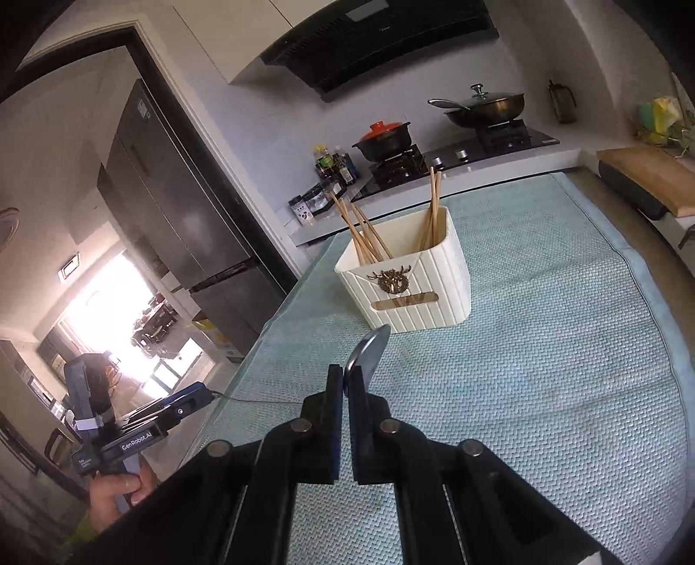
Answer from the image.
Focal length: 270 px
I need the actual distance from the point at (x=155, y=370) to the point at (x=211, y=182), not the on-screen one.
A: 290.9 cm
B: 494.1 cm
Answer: B
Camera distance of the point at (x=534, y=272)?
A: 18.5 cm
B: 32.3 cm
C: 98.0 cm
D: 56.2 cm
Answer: B
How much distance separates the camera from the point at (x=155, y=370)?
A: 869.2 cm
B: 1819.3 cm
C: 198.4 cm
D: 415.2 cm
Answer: D
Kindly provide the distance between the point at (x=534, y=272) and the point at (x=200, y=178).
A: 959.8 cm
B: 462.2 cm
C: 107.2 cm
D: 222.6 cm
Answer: C
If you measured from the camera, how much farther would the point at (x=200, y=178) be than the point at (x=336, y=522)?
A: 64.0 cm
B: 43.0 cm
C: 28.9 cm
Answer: A
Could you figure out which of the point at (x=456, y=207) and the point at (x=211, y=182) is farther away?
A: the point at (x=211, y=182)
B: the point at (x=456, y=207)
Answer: A
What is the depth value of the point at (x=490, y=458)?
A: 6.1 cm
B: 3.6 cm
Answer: A
